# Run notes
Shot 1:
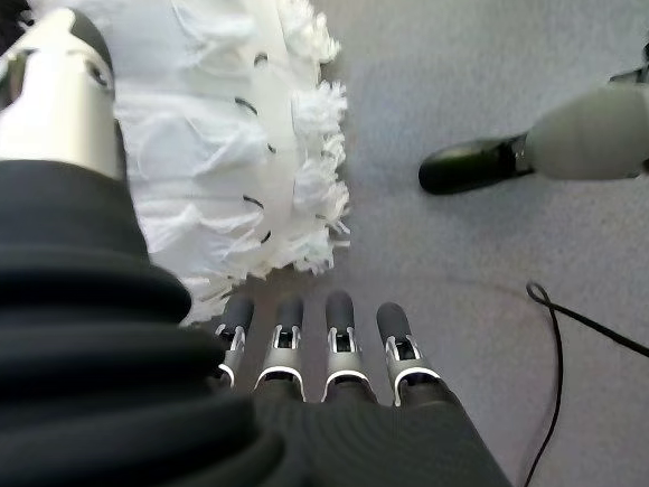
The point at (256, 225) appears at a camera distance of 34.0 centimeters.
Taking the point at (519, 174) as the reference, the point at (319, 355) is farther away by 15.0 centimeters.
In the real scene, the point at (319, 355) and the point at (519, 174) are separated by 43.5 centimeters, point to point.
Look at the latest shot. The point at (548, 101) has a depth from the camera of 49.7 centimeters.
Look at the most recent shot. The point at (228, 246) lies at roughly 31.4 centimeters from the camera.
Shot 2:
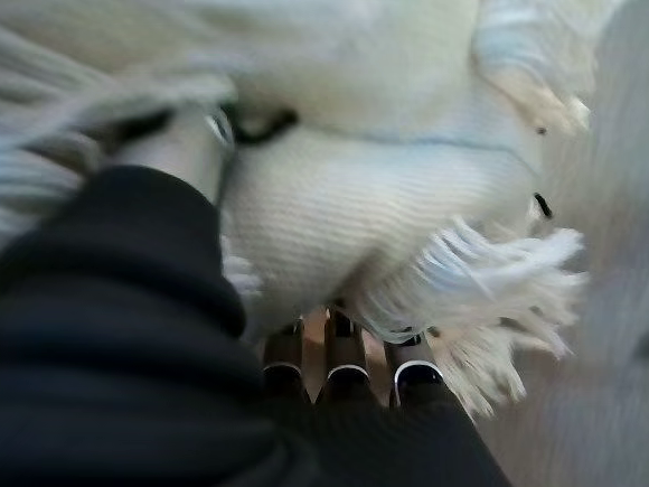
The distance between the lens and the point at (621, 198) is 24.1 centimeters.
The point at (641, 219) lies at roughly 23.7 centimeters from the camera.
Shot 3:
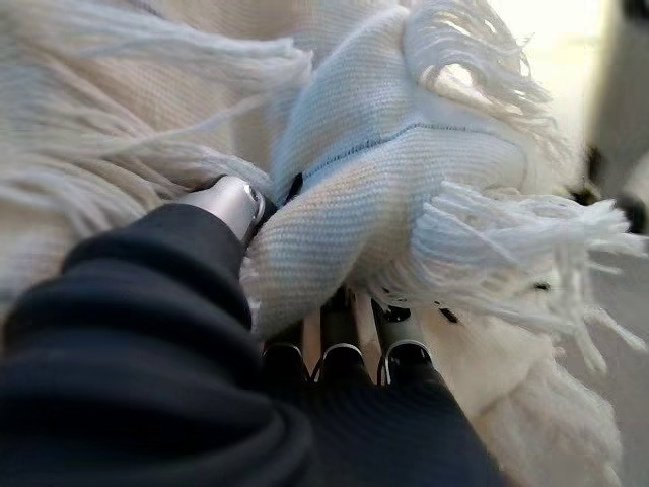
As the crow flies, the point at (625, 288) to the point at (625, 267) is 3.1 centimeters.
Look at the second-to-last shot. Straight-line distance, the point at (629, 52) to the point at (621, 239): 12.5 centimeters.
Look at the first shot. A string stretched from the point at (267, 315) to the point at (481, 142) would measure 44.4 centimeters.
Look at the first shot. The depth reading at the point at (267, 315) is 64.3 centimeters.
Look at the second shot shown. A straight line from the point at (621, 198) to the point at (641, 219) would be 1.7 centimeters long.
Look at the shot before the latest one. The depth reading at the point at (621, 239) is 23.9 centimeters.
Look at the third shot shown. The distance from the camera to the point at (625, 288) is 38.9 centimeters.
